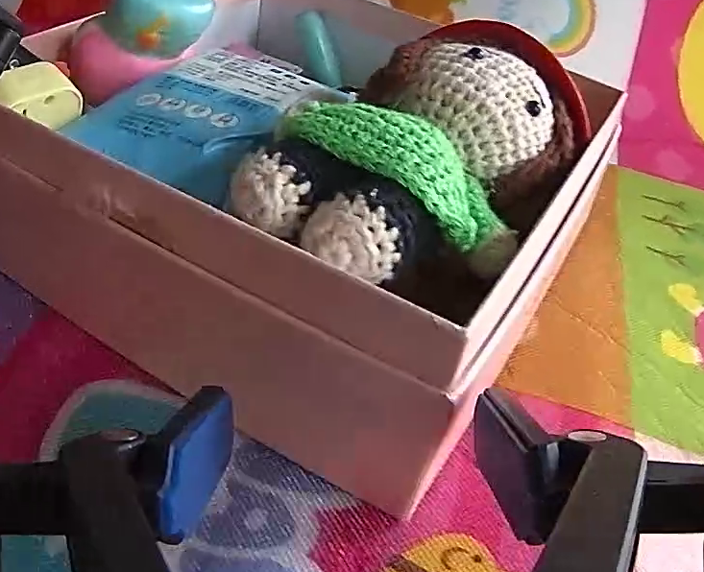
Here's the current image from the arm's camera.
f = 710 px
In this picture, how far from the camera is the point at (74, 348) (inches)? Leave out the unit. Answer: 8.4
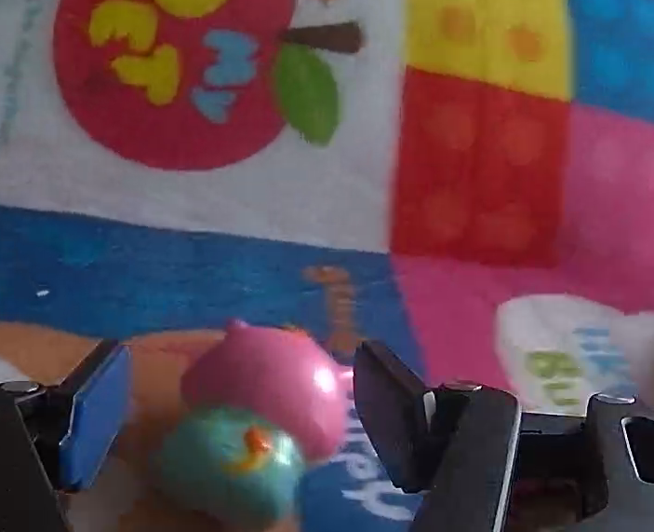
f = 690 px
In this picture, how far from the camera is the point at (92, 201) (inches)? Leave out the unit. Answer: 11.2
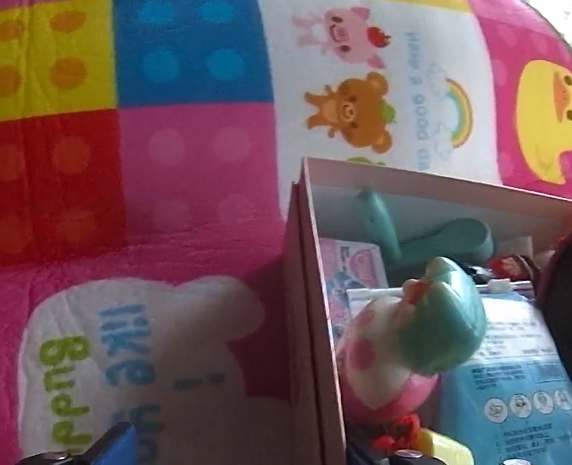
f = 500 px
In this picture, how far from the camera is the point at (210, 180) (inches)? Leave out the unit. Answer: 12.0
